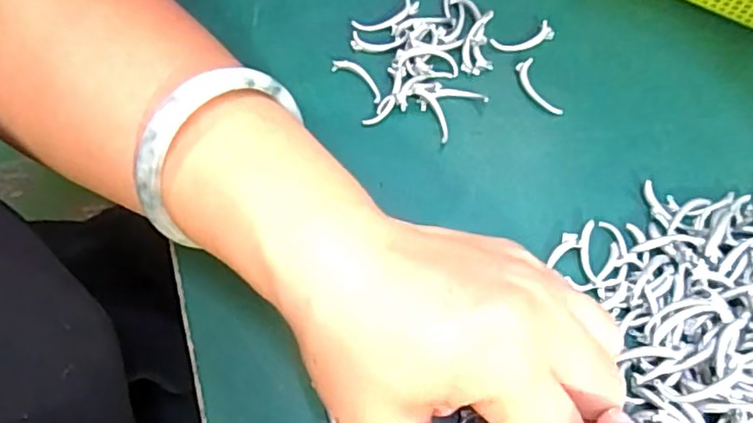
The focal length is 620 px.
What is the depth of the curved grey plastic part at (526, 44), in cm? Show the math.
Edge pixels: (493, 49), (553, 29)
True size ≈ 3.0 cm
Size in pixels = √((553 - 493)² + (49 - 29)²) = 63 px
Depth = focal length · true size / size in pixels = 620 · 3.0 / 63 = 29.5 cm
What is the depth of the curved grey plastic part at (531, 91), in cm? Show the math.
Edge pixels: (523, 60), (555, 115)
True size ≈ 2.9 cm
Size in pixels = √((555 - 523)² + (115 - 60)²) = 64 px
Depth = focal length · true size / size in pixels = 620 · 2.9 / 64 = 28.1 cm
